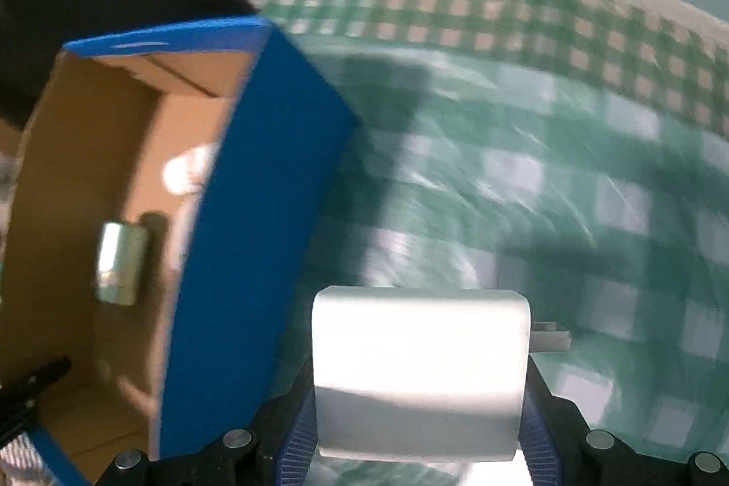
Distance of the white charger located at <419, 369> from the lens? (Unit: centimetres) The depth is 9.8 cm.
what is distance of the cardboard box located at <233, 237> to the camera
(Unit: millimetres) Around 156 mm.
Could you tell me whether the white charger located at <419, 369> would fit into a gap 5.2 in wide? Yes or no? yes
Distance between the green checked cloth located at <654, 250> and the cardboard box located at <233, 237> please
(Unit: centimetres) 22.1 cm or so.
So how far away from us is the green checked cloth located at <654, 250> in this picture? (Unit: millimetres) The depth is 195 mm.
